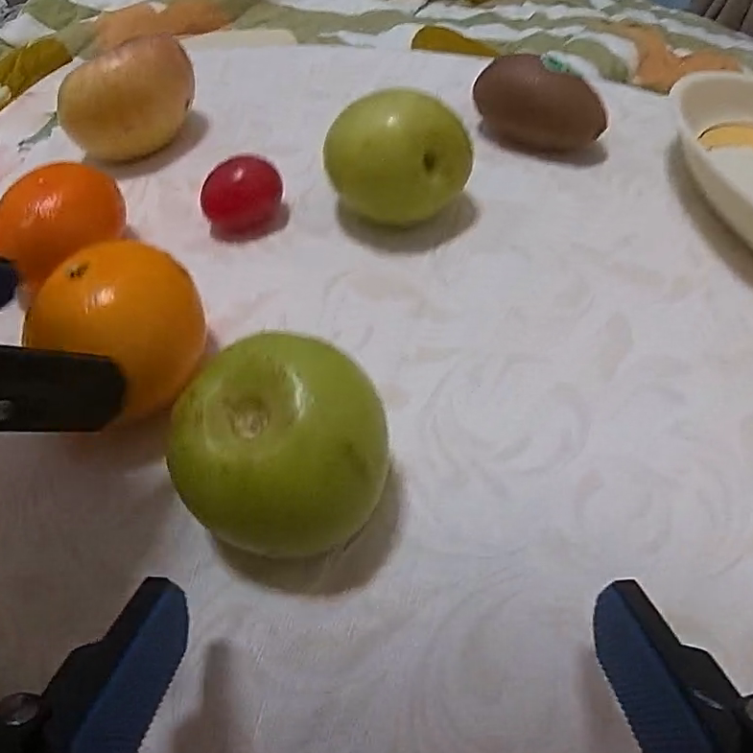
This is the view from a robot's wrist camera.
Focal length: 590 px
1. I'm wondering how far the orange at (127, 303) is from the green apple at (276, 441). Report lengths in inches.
The 3D distance between the green apple at (276, 441) and the orange at (127, 303) comes to 2.7 in.
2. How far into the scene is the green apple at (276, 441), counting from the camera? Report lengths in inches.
The distance between the lens and the green apple at (276, 441) is 4.6 in.
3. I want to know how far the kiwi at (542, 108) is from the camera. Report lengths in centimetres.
The depth of the kiwi at (542, 108) is 22.4 cm.
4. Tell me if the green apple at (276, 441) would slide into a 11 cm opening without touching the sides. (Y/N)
Y.
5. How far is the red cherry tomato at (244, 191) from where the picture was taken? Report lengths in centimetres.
The red cherry tomato at (244, 191) is at a depth of 20.4 cm.
